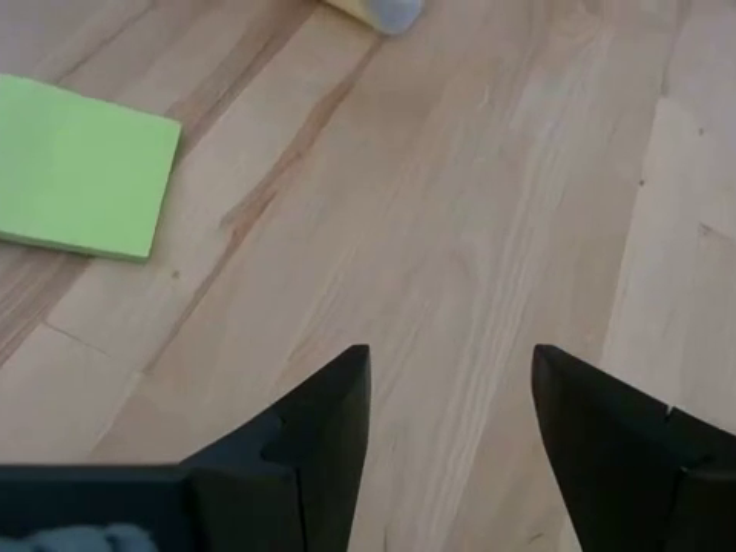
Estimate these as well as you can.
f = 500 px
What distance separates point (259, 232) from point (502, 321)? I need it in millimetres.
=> 127 millimetres
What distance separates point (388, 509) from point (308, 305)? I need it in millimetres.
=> 94 millimetres
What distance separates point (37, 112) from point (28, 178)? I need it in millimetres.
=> 34 millimetres
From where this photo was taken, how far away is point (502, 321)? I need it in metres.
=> 0.247 metres
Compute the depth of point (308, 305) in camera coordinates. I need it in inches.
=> 9.1 inches
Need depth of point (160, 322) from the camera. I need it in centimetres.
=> 21.5 centimetres
